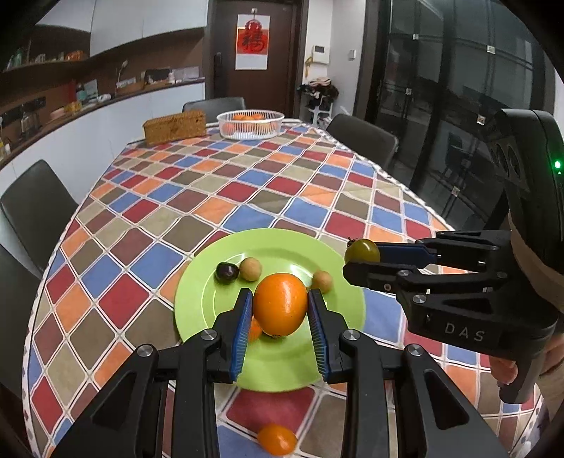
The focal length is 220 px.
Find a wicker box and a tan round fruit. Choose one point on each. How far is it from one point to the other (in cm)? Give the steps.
Wicker box: pixel (189, 124), depth ≈ 70.1 cm
Tan round fruit: pixel (249, 267), depth ≈ 25.7 cm
Gap in the image plane ≈ 57.1 cm
Depth gap = 70.1 - 25.7 = 44.4 cm
Total distance = √(gap in the image plane² + depth gap²) = √(57.1² + 44.4²) = 72.3 cm
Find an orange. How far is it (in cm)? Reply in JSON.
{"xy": [281, 295], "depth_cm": 11.2}
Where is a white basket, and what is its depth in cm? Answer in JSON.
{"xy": [257, 129], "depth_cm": 72.0}
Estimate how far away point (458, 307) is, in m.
0.071
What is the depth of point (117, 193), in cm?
42.6
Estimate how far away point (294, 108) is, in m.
2.001
